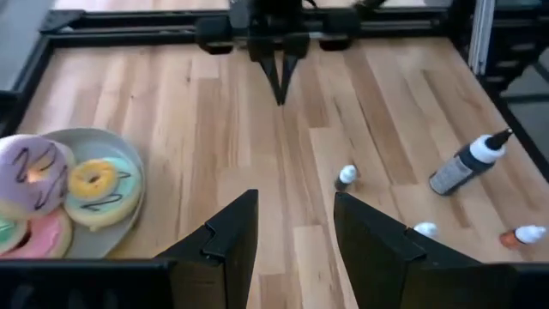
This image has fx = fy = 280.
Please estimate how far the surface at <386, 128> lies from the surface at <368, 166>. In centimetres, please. 7.9 centimetres
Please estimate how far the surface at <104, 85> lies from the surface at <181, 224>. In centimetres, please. 27.3 centimetres
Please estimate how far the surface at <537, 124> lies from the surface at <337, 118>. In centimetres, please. 32.7 centimetres
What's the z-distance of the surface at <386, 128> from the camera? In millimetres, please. 417 millimetres
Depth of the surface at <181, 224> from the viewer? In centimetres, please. 32.4 centimetres
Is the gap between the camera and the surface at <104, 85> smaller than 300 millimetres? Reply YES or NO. NO
